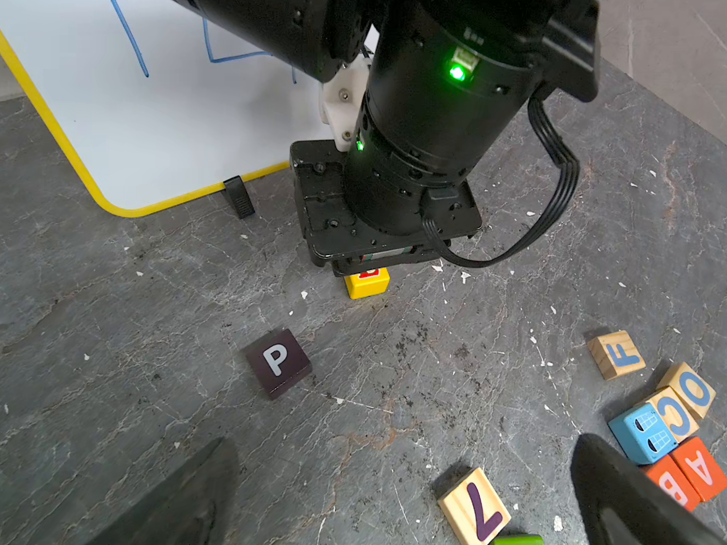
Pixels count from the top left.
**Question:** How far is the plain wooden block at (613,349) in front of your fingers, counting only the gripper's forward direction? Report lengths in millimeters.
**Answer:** About 151 millimeters.

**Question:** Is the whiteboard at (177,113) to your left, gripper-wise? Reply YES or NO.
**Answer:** YES.

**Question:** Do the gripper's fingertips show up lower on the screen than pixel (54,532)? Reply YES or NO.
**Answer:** NO.

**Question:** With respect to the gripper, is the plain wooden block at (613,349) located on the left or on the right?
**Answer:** Right.

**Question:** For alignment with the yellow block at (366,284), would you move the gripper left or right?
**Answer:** Left.

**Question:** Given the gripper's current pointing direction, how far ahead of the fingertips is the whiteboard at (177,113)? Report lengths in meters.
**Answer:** About 0.194 meters.

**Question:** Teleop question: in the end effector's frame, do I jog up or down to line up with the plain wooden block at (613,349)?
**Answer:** Down.

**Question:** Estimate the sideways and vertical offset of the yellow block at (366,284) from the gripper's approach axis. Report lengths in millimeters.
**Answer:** 28 millimeters to the left; 38 millimeters down.

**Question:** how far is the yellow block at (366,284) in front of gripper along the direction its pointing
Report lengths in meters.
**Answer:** About 0.158 meters.

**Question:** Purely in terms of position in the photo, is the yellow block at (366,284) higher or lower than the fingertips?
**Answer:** Higher.

